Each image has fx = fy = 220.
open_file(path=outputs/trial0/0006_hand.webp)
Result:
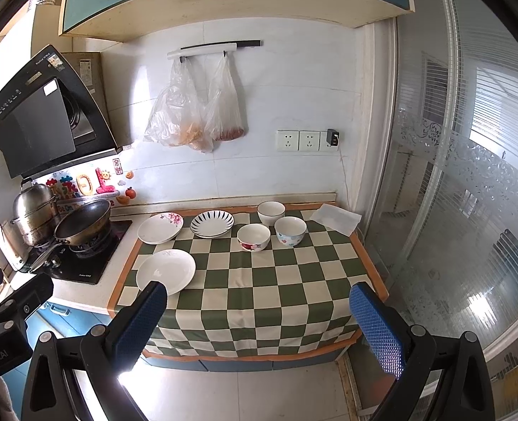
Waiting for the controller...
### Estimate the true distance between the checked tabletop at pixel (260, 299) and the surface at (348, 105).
78.8 centimetres

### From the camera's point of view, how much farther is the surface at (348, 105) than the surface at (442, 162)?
33.6 centimetres

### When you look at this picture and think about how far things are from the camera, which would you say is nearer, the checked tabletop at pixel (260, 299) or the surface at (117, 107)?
the checked tabletop at pixel (260, 299)

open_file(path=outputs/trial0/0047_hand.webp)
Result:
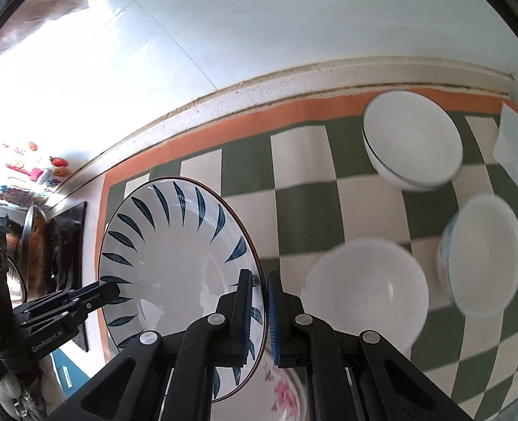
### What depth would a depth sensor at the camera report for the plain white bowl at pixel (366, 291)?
18.5 centimetres

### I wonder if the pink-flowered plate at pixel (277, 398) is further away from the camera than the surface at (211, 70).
no

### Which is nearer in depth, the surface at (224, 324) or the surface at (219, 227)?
the surface at (224, 324)

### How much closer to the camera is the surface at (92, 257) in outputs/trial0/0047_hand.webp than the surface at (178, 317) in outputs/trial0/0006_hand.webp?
15.5 centimetres

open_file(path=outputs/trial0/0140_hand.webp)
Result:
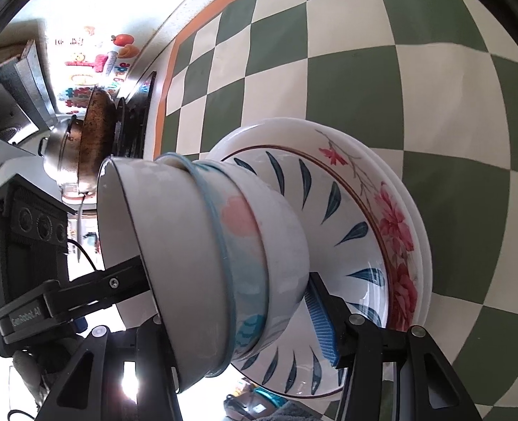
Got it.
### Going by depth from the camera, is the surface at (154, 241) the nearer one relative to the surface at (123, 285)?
yes

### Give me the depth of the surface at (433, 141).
8.9 centimetres

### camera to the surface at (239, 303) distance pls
7.3 centimetres

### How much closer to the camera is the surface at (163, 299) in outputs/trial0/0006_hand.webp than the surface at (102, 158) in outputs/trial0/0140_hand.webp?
30.8 centimetres

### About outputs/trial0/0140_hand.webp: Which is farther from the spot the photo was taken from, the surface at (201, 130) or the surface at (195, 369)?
the surface at (201, 130)

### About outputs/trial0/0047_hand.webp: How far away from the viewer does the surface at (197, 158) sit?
31.9 centimetres

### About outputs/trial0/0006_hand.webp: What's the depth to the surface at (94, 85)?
56.7 centimetres

